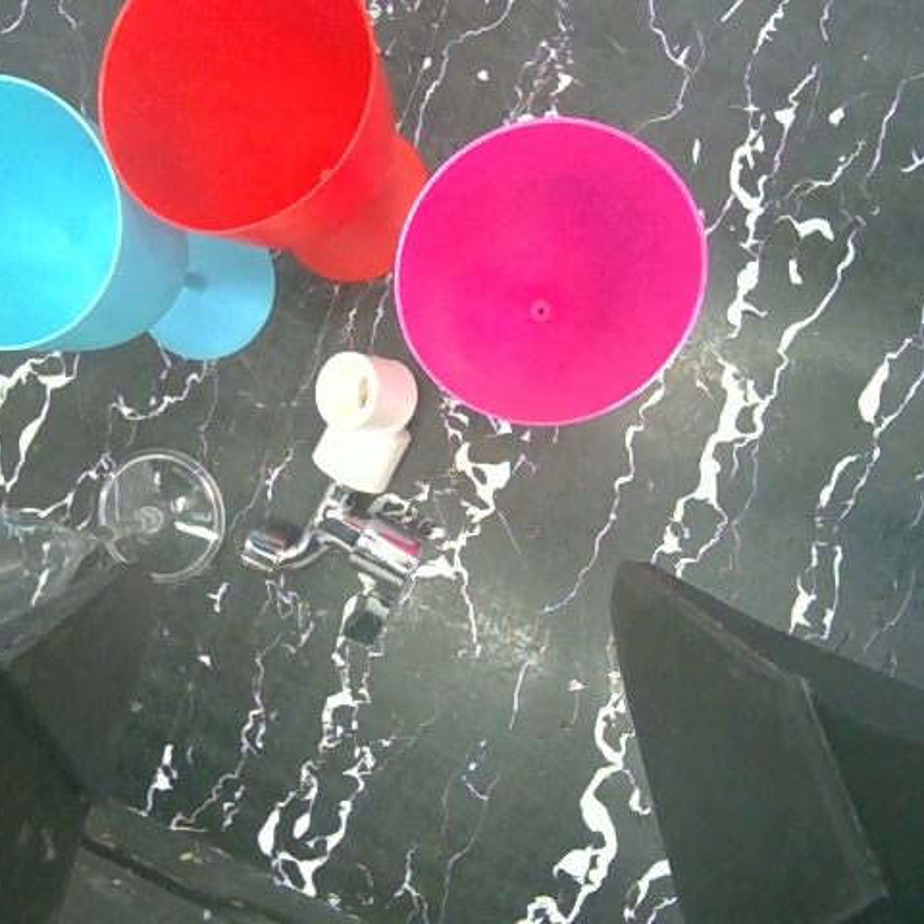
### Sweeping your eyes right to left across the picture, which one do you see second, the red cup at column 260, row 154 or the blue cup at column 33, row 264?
The blue cup

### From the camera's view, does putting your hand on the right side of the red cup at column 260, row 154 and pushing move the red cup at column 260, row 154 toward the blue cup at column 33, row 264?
Yes

